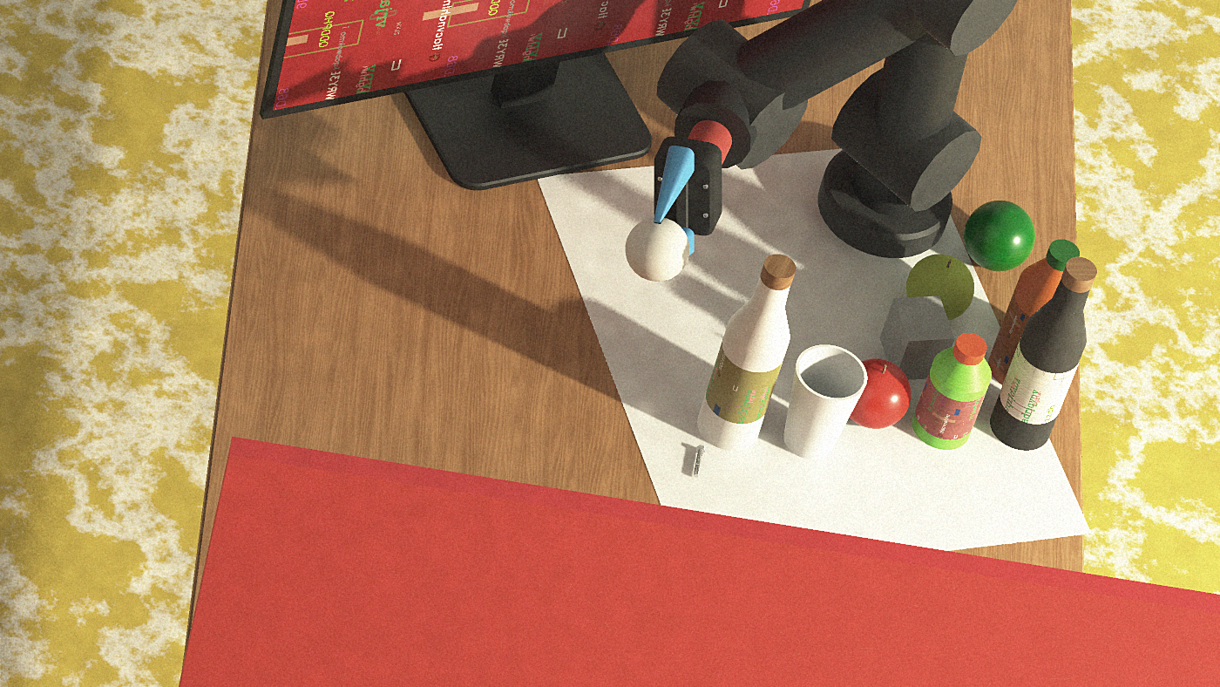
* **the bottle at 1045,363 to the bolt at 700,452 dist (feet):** 1.1
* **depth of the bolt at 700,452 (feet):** 16.0
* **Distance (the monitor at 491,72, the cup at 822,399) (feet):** 1.6
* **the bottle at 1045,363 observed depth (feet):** 15.9
